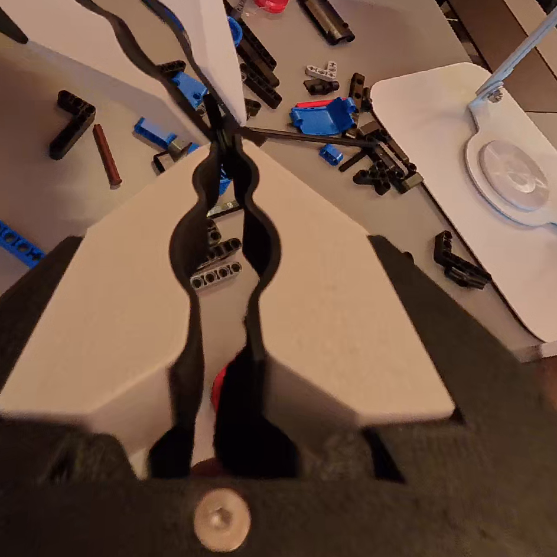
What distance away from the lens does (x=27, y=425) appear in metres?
0.064

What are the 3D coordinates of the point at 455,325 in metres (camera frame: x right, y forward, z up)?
(0.028, 0.083, -0.006)

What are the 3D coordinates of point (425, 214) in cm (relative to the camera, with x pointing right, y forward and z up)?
(10.1, 34.3, 5.0)

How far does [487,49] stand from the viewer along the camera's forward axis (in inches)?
18.26

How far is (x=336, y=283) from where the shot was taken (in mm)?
87

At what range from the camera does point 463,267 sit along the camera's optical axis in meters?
0.326

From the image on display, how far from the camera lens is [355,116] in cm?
33.8

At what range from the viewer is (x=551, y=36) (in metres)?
0.533

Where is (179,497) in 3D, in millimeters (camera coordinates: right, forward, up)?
(-11, 55, -22)

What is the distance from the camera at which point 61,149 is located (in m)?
0.234

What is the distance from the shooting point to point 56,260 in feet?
0.278

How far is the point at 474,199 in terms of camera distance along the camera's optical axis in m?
0.364
